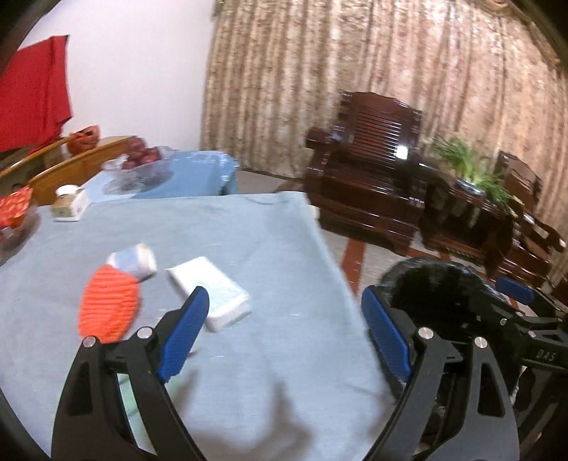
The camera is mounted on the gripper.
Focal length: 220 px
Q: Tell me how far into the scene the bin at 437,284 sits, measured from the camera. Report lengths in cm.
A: Close to 34.9 cm.
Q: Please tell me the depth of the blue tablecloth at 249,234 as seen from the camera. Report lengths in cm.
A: The depth is 40.3 cm.
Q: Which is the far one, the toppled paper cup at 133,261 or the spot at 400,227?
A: The farther one is the spot at 400,227.
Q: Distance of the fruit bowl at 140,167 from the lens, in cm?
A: 48.2 cm.
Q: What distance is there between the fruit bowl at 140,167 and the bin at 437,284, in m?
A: About 0.763 m, straight-line.
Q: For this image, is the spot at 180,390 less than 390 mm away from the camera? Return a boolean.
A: true
